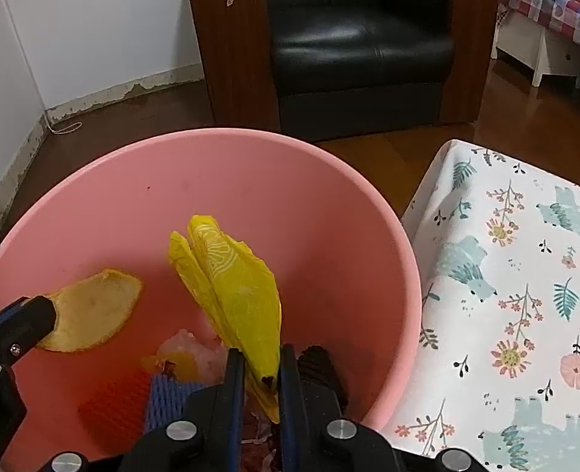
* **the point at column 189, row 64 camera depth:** 1566 mm.
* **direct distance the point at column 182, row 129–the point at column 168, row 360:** 1155 mm.
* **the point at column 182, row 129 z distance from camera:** 1297 mm.
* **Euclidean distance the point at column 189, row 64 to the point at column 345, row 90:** 914 mm.
